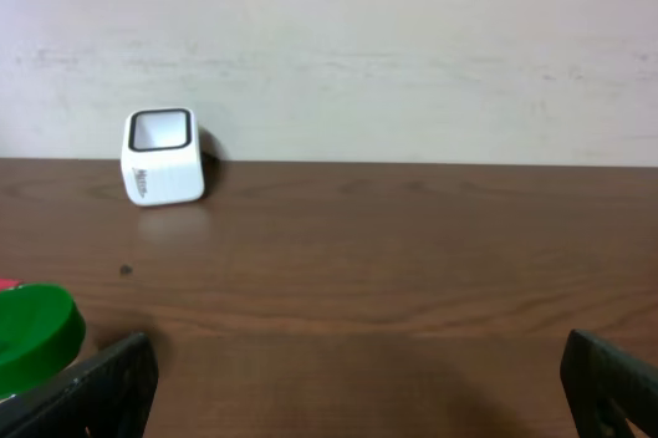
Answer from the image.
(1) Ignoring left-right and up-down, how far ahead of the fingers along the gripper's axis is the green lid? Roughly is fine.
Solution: 96 millimeters
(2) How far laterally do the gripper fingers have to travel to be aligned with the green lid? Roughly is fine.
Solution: 175 millimeters to the left
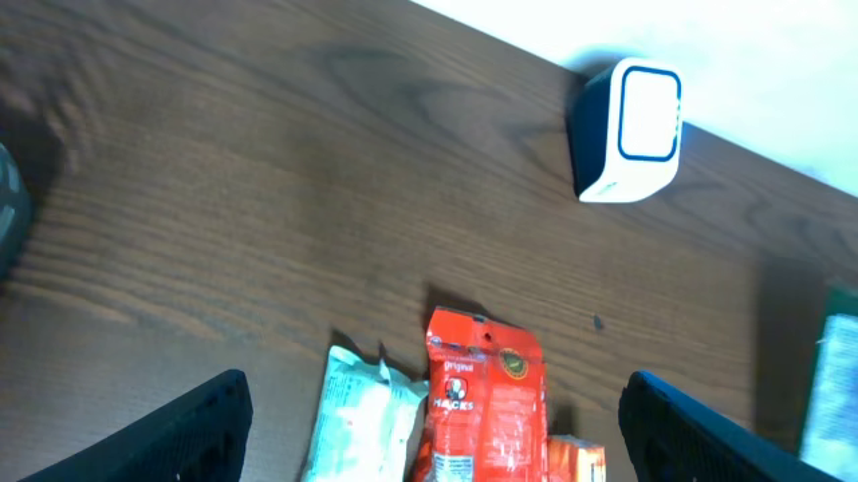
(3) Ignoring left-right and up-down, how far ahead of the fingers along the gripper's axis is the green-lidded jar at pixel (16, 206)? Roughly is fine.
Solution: 187 millimeters
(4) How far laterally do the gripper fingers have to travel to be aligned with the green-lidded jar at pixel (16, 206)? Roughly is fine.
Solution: 266 millimeters to the left
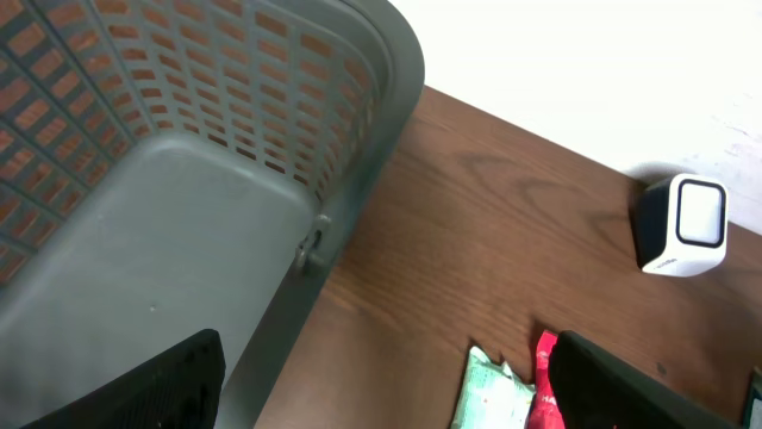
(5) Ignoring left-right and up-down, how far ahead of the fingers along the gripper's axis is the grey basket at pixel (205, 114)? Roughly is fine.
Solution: 348 millimeters
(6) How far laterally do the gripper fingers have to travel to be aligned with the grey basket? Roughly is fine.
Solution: 191 millimeters to the left
